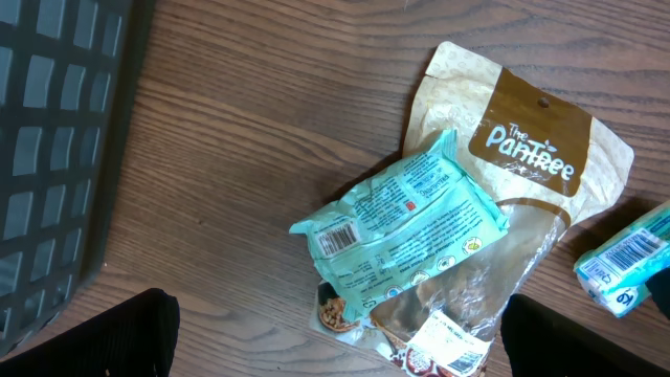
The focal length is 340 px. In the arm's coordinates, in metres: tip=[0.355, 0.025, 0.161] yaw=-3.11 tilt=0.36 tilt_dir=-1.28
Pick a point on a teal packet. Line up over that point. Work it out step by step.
Teal packet: pixel (415, 219)
Where the gripper would land: (353, 217)
Error right in the picture ≈ 0.039 m
Error up in the picture ≈ 0.002 m
Picture right, in the arm's axes = (cos(yaw), sin(yaw)) = (cos(-3.11), sin(-3.11)) = (-1.000, -0.032)
Picture up, in the arm's axes = (-sin(yaw), cos(yaw)) = (0.032, -1.000)
Move = error right × picture right + error up × picture up = 0.039 × (-1.000, -0.032) + 0.002 × (0.032, -1.000) = (-0.039, -0.003) m
New position = tip + move = (0.355, 0.025) + (-0.039, -0.003) = (0.316, 0.022) m
Length of the move = √((-0.039)² + (-0.003)²) = 0.039 m
Lined up to begin with (within 0.02 m)? 0.039 ≥ 0.02, so no
